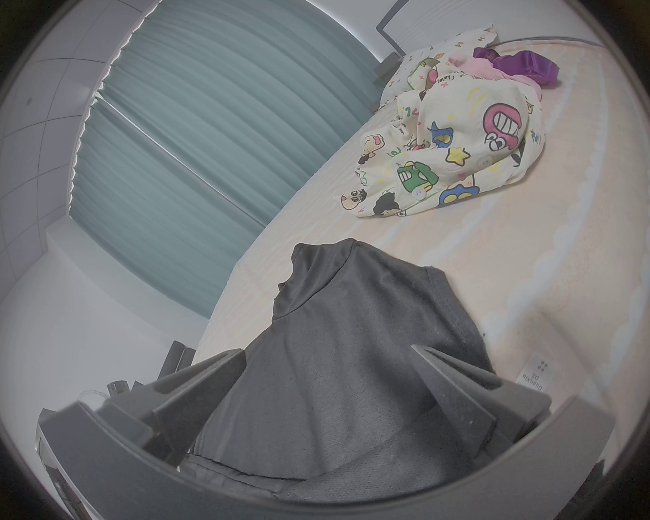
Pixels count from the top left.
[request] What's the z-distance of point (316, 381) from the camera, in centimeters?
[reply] Around 15.6 centimeters.
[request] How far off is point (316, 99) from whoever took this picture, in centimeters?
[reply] Its depth is about 109.3 centimeters.
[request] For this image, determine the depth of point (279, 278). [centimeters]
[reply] Depth: 39.9 centimeters.
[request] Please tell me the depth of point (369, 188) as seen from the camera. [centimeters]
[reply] Roughly 24.4 centimeters from the viewpoint.
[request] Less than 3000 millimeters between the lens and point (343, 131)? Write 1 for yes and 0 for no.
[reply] 1
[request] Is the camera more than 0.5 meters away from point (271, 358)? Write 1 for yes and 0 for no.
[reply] 0
